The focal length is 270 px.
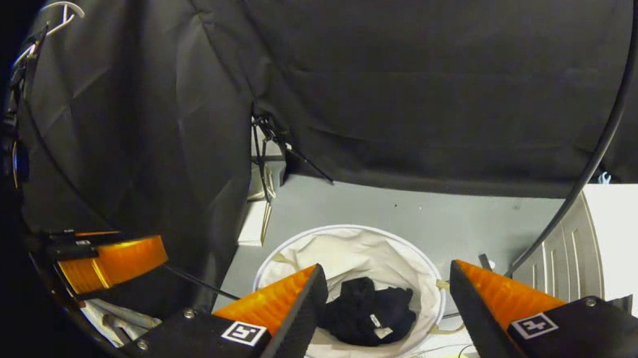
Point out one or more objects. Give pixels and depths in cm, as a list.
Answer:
- black clothes (366,313): 74.9 cm
- grey cabinet (564,253): 38.4 cm
- grey floor (386,205): 121.4 cm
- laundry hamper (345,249): 75.5 cm

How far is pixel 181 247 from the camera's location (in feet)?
3.233

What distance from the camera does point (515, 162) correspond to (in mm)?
878

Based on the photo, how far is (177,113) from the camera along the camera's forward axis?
0.929m

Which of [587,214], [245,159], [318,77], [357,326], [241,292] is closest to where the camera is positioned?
[587,214]

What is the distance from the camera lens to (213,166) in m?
1.153

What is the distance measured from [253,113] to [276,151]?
284mm

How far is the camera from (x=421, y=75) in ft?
2.441

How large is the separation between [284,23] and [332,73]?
28.1cm

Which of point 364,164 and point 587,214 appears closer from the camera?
point 587,214

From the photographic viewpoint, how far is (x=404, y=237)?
1.083 metres

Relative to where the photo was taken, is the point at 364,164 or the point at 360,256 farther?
the point at 364,164

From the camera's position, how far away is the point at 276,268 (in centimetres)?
66.5

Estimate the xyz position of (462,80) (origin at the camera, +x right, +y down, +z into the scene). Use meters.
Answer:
(0.464, -0.368, 0.695)

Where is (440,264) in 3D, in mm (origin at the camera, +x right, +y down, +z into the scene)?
(491, 433, 959)

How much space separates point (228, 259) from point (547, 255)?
1.337 meters

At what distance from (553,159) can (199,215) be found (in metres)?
1.618

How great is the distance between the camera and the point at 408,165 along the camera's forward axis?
3.691 feet
